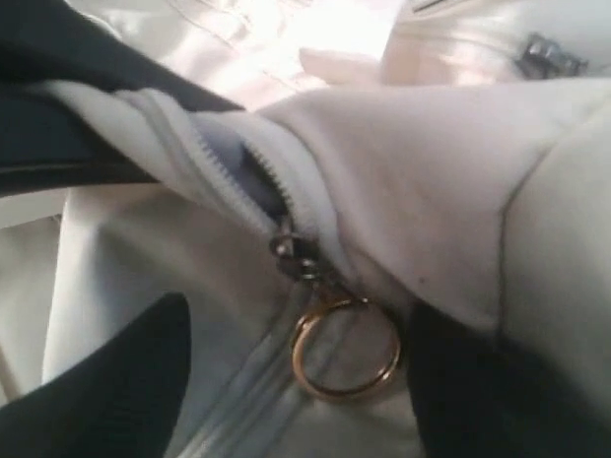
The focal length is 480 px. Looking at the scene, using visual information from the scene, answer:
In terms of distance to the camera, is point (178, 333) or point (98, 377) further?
point (178, 333)

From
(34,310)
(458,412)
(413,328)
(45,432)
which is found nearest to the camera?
(45,432)

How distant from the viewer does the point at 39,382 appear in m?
0.24

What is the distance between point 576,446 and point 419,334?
0.04 metres

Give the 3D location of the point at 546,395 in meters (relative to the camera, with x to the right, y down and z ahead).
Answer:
(0.039, 0.027, 0.082)

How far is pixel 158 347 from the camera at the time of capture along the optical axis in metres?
0.10

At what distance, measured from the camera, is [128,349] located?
89 millimetres

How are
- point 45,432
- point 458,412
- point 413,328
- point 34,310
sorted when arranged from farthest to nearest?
1. point 34,310
2. point 413,328
3. point 458,412
4. point 45,432

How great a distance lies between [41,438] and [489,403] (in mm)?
64

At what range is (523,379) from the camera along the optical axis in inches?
3.41

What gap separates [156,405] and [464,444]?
0.188 feet

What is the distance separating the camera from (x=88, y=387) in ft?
0.25

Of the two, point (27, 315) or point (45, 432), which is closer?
point (45, 432)

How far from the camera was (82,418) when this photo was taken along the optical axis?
2.69 inches

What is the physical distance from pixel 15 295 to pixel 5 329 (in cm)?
1.8

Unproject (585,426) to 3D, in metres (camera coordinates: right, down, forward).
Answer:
(0.040, 0.028, 0.072)

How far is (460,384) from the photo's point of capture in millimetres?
88

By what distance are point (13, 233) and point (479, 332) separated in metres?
0.27

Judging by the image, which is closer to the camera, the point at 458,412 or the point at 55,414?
the point at 55,414

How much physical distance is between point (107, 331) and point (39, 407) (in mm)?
75

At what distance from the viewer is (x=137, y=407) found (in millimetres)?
86

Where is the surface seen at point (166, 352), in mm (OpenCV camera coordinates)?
(-28, 25, 100)

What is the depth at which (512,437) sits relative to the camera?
0.07 meters
